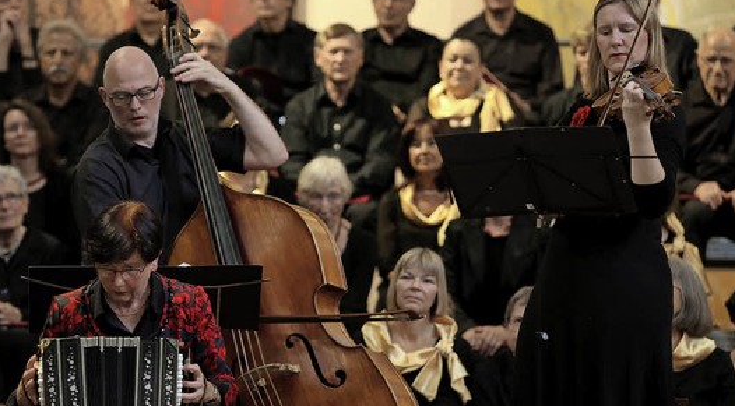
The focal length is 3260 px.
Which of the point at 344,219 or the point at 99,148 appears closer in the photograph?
the point at 99,148

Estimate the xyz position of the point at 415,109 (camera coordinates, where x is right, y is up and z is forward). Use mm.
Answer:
(242, 470, 16346)

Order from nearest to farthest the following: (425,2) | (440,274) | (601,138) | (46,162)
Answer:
1. (601,138)
2. (440,274)
3. (46,162)
4. (425,2)

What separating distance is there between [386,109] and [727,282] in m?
2.16

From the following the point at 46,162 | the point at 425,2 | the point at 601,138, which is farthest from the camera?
the point at 425,2

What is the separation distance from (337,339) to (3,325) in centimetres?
415

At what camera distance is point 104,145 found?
10.2 meters

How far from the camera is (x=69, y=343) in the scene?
8.28 metres

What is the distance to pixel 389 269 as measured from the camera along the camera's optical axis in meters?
15.2

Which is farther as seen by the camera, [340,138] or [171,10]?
[340,138]

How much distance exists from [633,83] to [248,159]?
262 cm

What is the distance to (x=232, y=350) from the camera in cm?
997

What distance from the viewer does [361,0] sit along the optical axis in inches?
809

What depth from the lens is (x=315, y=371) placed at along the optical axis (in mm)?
9944

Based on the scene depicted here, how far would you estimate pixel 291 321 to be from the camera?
9.94 metres

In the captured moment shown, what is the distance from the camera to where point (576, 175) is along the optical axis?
8.46 m

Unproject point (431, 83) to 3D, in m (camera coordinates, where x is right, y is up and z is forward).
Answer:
(0.34, 0.64, 17.47)

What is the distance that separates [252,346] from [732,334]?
5.30m

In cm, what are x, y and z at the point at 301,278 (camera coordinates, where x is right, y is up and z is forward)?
(-21, -23, 1008)

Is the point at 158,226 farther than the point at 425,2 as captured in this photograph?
No

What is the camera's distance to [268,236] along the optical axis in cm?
1019

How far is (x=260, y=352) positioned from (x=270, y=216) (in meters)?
0.48

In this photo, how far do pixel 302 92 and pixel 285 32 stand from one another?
2.89ft
